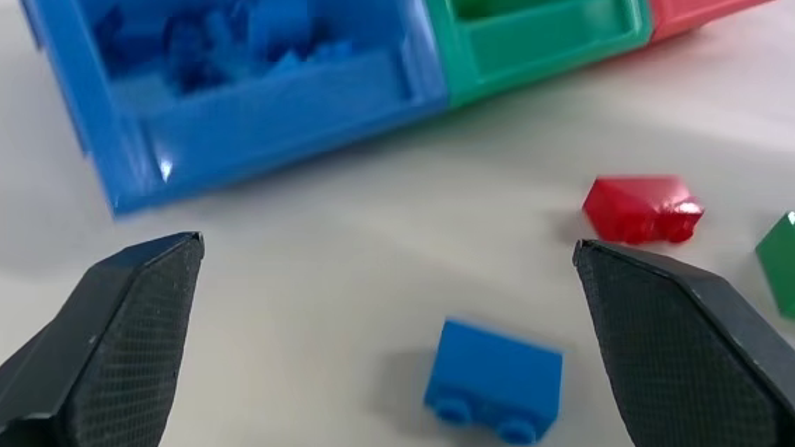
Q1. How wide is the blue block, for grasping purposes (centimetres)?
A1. 3.1 centimetres

